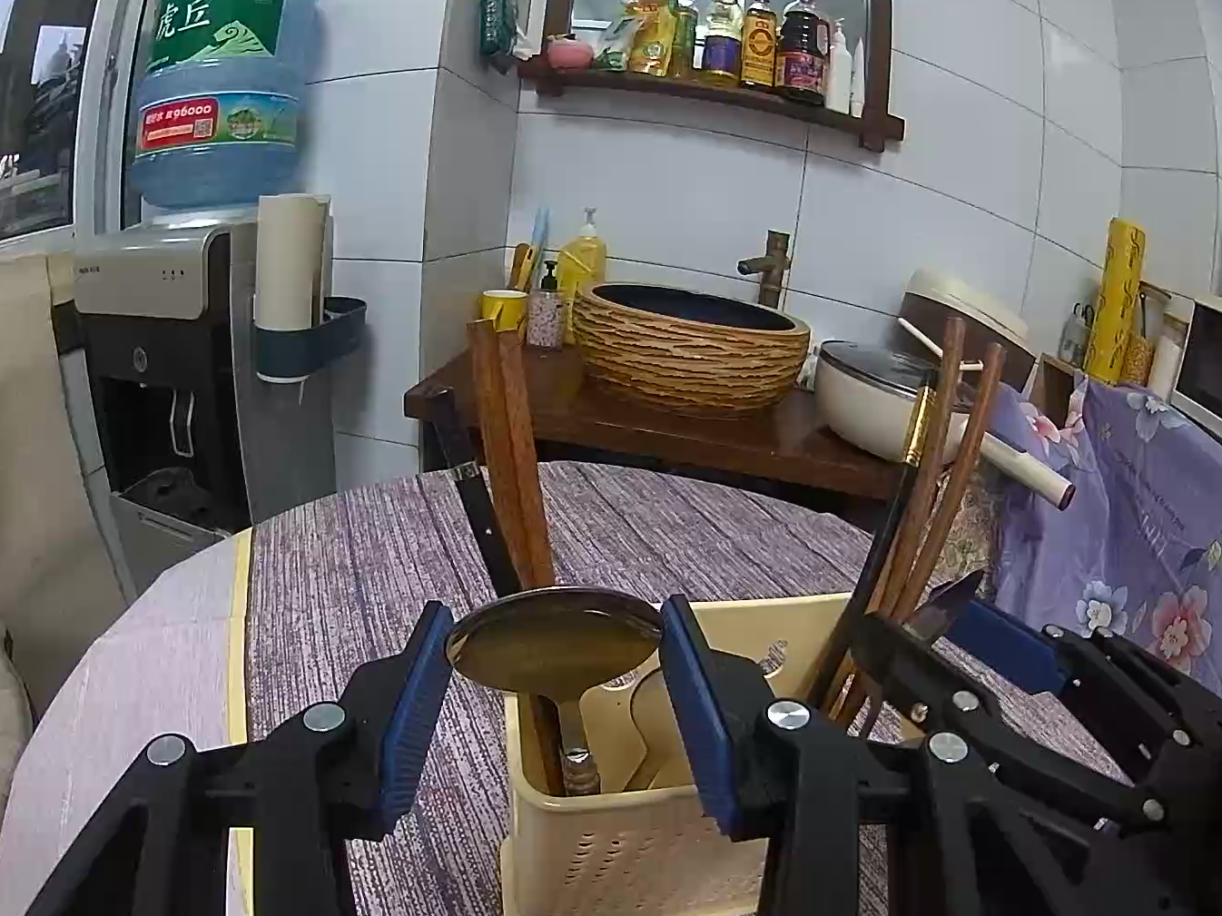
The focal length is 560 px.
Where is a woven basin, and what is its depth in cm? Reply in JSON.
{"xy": [687, 351], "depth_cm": 70.0}
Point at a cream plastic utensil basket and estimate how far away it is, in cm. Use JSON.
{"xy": [606, 864], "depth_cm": 13.0}
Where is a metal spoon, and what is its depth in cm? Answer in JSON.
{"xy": [556, 643], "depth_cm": 11.7}
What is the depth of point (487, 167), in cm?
89.4
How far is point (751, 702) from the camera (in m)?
0.082
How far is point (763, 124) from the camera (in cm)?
89.0
